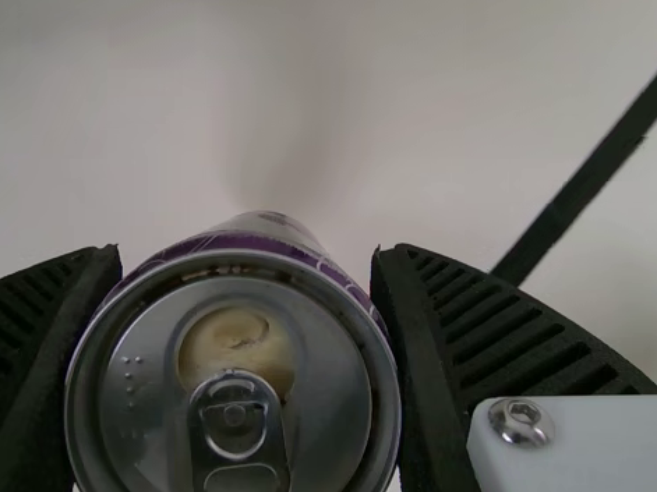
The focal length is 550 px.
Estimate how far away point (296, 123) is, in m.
0.302
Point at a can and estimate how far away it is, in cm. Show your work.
Location: (235, 399)
Opposite edges: (66, 386), (396, 386)
Size in the image = 396 - 66 = 330 px
Actual size: about 5.3 cm
Depth = focal length * actual size / size in the image = 550 * 5.3 / 330 = 8.8 cm
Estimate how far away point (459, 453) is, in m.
0.066
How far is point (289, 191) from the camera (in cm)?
30.2
